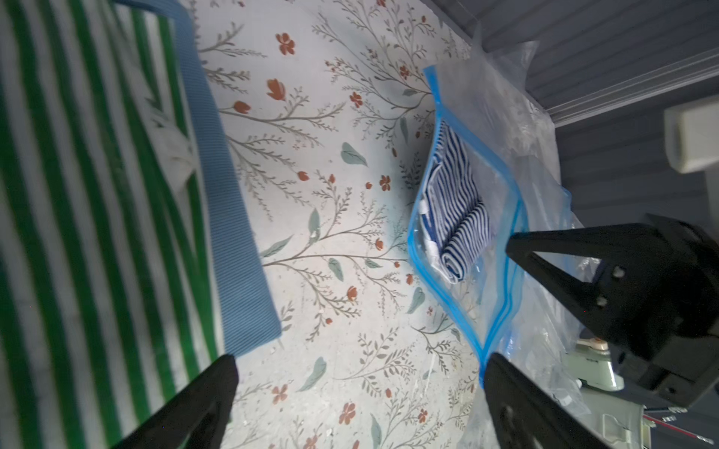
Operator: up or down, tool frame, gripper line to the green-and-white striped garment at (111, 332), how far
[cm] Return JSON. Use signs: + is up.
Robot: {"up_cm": 1.0}
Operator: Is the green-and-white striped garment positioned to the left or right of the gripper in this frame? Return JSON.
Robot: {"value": "left"}
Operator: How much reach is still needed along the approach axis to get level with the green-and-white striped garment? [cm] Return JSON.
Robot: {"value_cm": 0.7}
